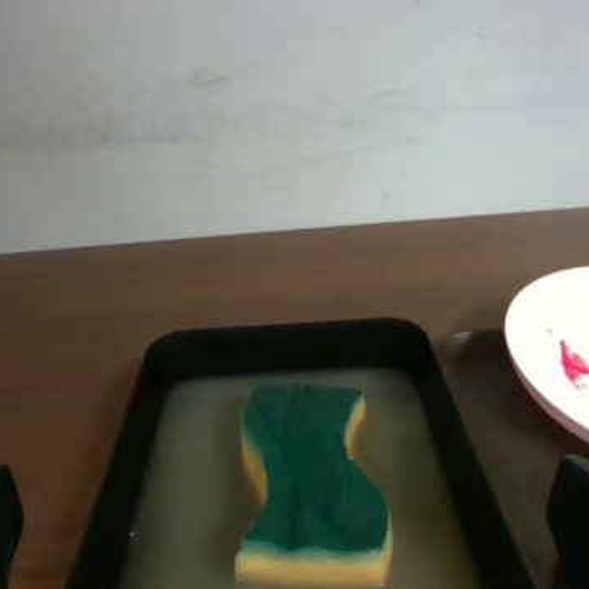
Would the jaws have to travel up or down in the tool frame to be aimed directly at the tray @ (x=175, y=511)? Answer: down
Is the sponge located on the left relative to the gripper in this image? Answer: nope
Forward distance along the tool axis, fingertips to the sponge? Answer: 97 mm
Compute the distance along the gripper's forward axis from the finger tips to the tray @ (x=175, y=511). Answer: 140 mm
